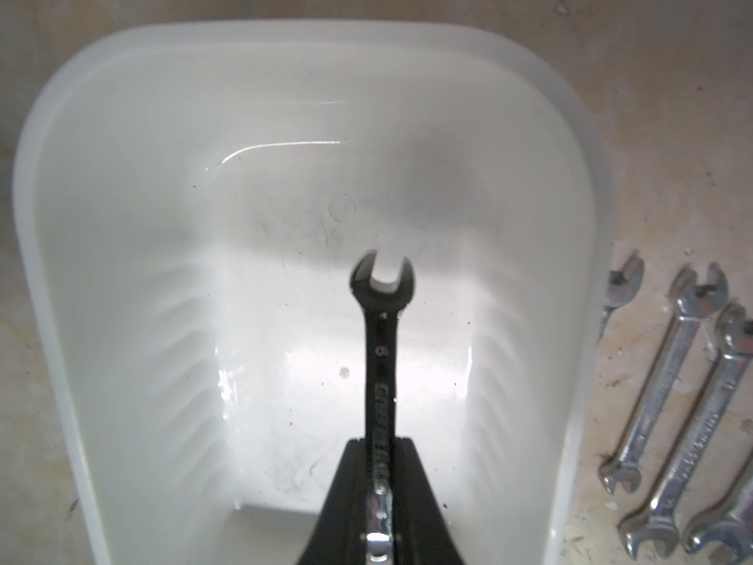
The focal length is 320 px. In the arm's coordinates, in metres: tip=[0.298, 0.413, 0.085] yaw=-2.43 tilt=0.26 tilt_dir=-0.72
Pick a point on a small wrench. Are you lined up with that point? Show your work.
Small wrench: at (730, 524)
Where the gripper would land: (368, 358)
Offset right in the image ~ 0.207 m
Offset up in the image ~ -0.094 m
Image right, in the arm's axes = (cos(yaw), sin(yaw)) = (cos(-2.43), sin(-2.43)) = (-0.757, -0.653)
Image up, in the arm's axes = (-sin(yaw), cos(yaw)) = (0.653, -0.757)
Move = offset right * image right + offset up * image up = 0.207 * (-0.757, -0.653) + (-0.094) * (0.653, -0.757) = (-0.218, -0.064) m
Goal = tip + move = (0.298, 0.413) + (-0.218, -0.064) = (0.080, 0.349) m
Length of the move = sqrt((-0.218)**2 + (-0.064)**2) = 0.227 m
Lined up (within 0.02 m)? 0.227 >= 0.02, so no
